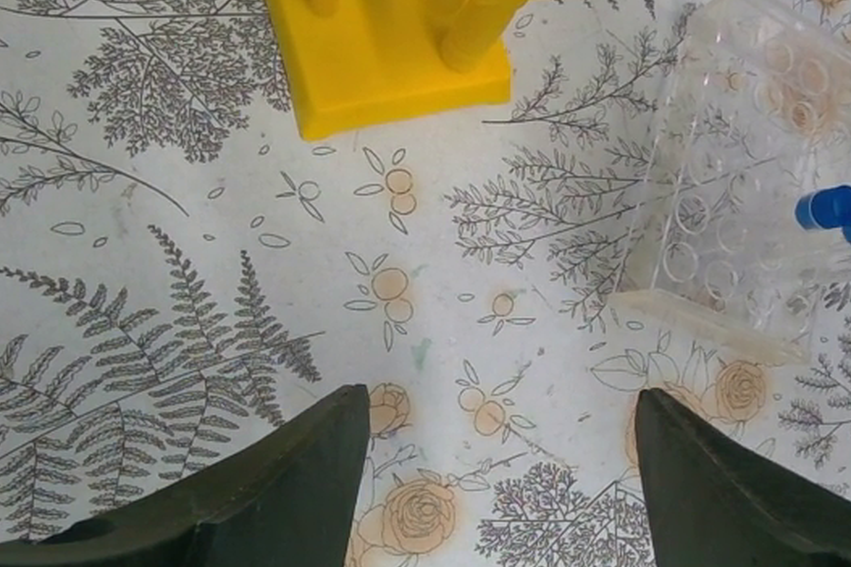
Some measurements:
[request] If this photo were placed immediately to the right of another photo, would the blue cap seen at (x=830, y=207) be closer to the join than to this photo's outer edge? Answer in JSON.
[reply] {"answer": "no"}
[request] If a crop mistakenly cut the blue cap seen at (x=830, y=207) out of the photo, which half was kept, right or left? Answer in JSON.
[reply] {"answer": "left"}
